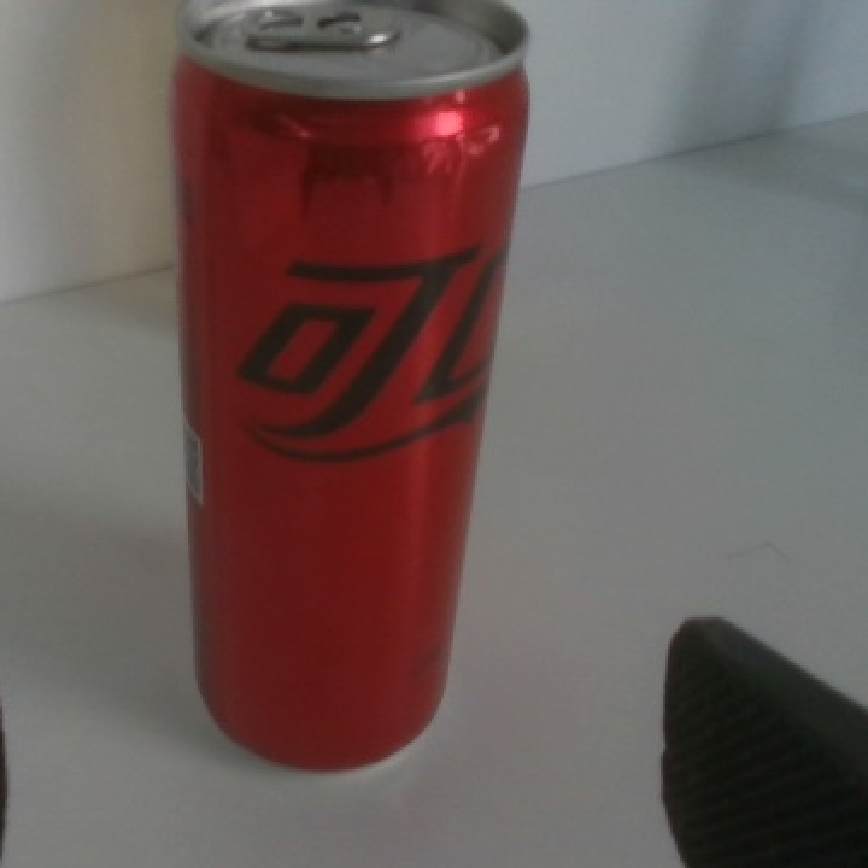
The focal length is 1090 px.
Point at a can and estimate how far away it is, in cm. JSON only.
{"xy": [341, 362], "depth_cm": 17.5}
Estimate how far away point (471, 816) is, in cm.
23.4
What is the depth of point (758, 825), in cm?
9.8
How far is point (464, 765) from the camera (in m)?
0.244
